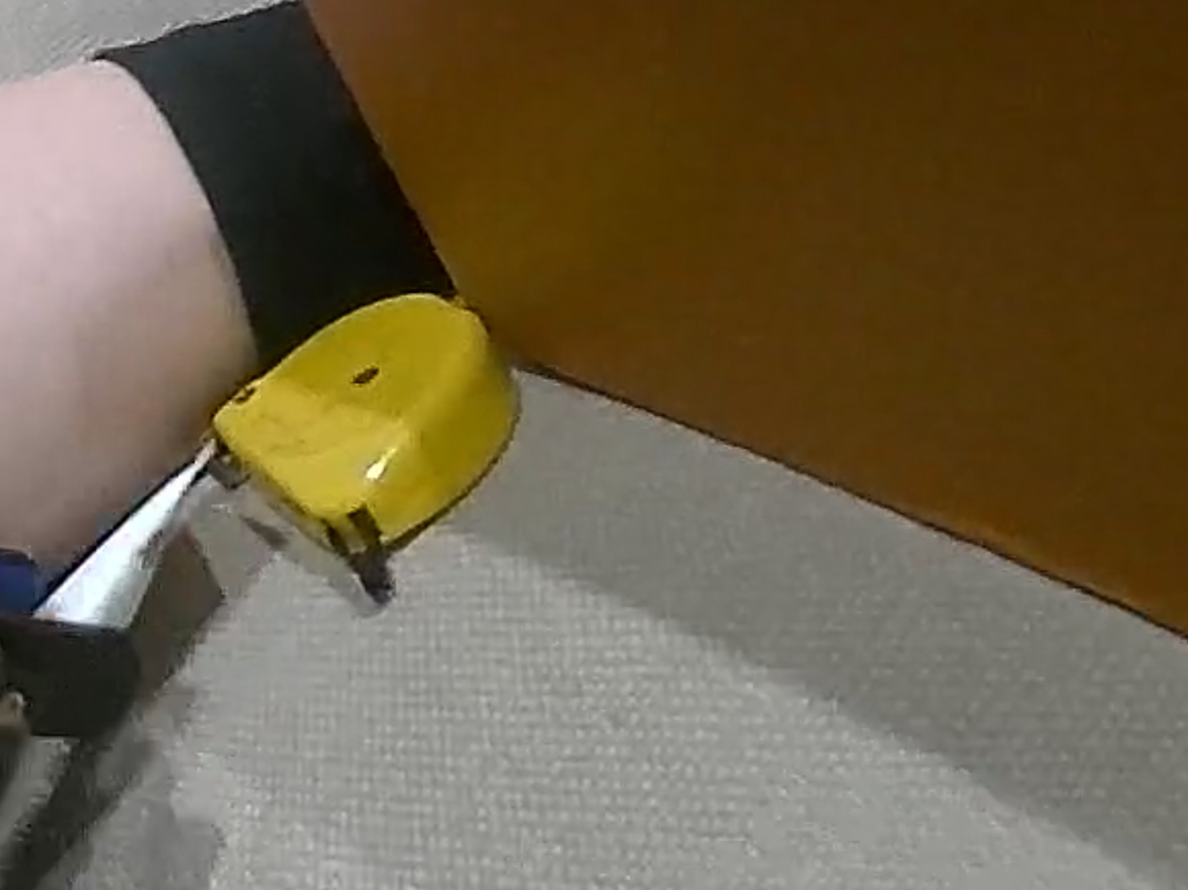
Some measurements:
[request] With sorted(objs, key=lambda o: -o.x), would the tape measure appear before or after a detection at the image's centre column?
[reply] after
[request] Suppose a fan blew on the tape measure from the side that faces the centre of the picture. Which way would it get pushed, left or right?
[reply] left
